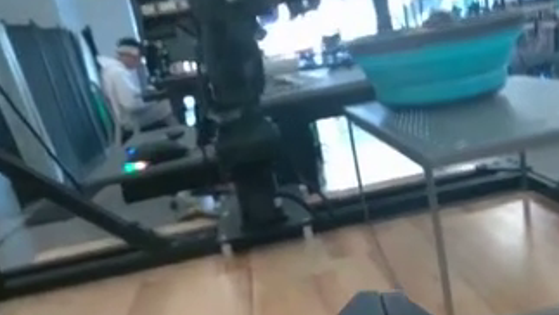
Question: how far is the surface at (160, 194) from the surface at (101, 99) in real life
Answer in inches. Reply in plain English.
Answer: Roughly 130.5in in a straight line.

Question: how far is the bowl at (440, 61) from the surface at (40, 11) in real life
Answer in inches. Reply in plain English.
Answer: Roughly 151.3in in a straight line.

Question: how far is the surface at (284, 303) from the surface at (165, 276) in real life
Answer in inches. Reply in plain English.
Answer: Roughly 8.0in in a straight line.

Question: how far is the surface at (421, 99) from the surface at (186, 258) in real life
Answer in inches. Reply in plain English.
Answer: Roughly 14.5in in a straight line.

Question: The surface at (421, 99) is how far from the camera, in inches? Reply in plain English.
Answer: Somewhere near 22.2in.

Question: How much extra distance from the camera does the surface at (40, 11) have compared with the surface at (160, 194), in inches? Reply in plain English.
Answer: By about 109.7in.

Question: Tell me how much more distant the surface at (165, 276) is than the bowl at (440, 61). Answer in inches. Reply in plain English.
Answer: Close to 6.3in.

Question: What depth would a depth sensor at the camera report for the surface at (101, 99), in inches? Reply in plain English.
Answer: 165.8in.

